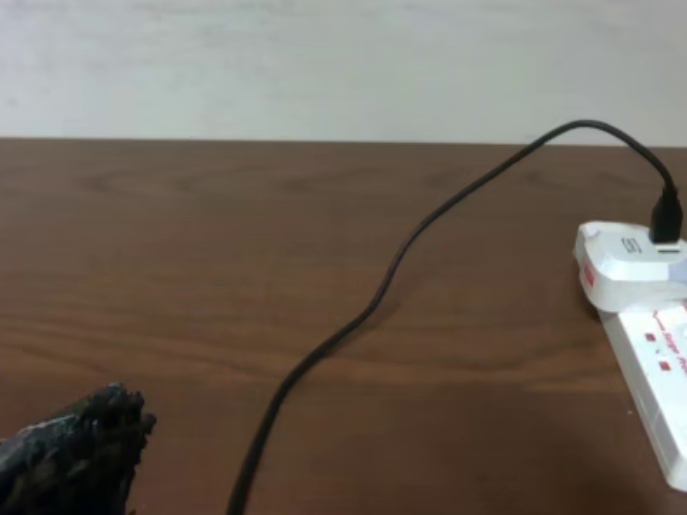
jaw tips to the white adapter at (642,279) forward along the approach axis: 21.4 centimetres
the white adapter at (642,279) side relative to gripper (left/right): right
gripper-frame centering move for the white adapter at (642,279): right: 13.5 centimetres, down: 9.2 centimetres
